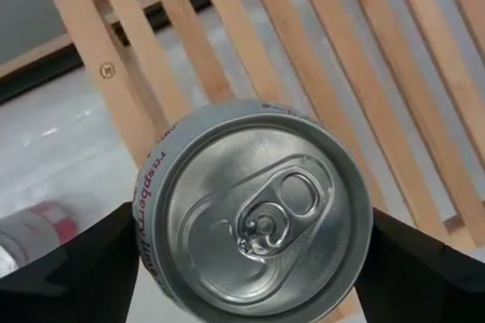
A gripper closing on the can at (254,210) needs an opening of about 6 centimeters.
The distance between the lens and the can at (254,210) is 8 centimeters.
